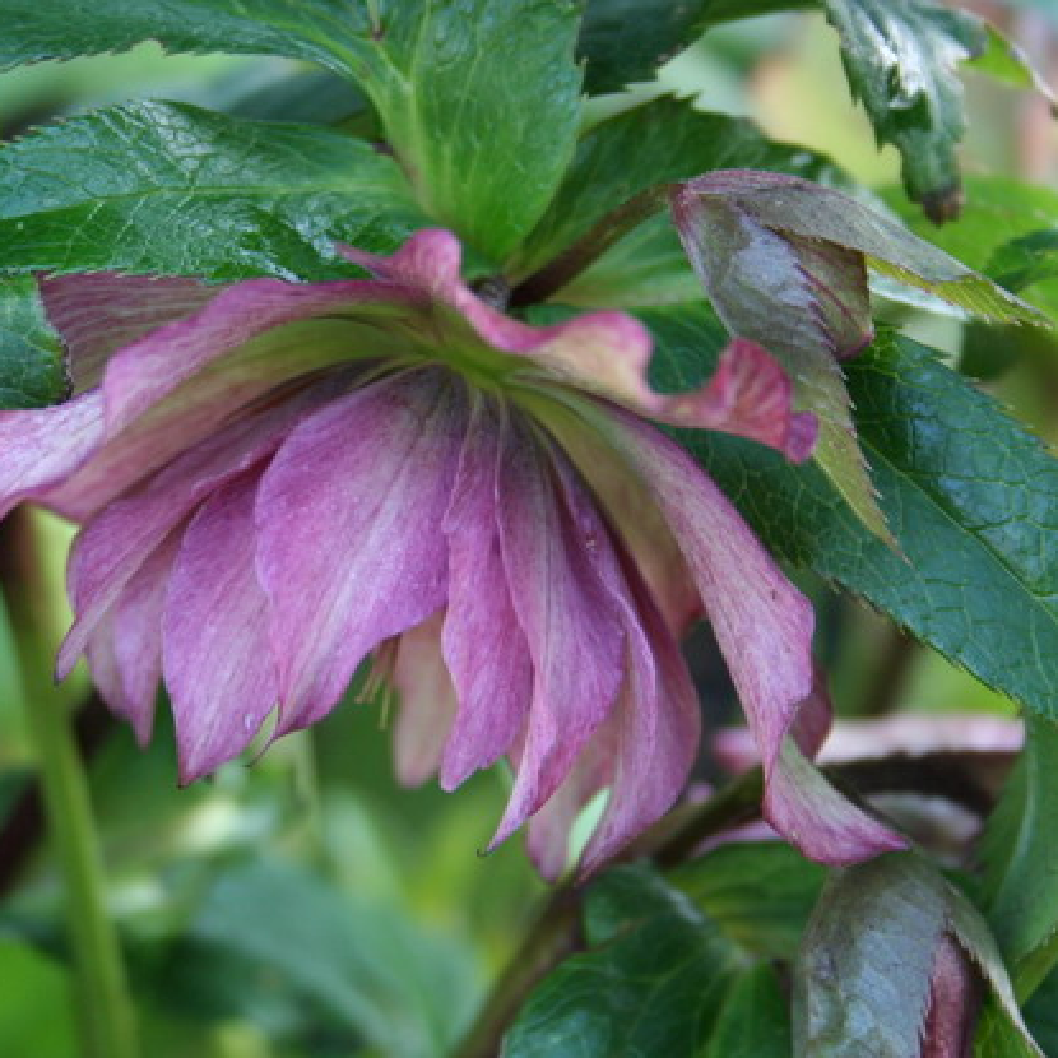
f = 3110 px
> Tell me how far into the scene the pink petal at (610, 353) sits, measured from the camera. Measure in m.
0.20 m
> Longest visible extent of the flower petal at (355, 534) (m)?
0.03 m
